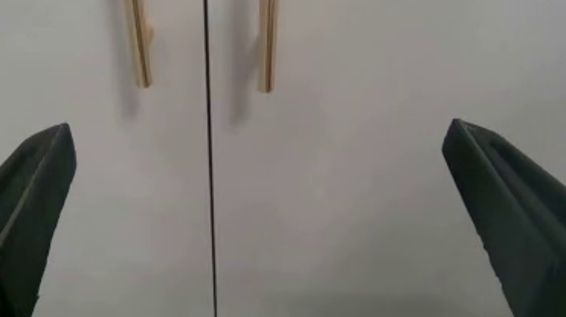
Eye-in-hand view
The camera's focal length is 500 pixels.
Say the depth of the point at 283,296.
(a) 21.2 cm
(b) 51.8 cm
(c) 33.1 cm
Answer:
b
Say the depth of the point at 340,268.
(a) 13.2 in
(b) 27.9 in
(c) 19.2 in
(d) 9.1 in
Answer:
c
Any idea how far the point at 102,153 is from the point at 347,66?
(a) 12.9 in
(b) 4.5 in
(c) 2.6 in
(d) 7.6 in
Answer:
d
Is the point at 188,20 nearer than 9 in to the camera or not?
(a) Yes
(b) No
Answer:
b
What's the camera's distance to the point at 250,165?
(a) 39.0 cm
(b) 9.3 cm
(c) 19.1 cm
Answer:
a
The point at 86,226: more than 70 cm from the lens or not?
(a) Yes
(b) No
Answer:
b
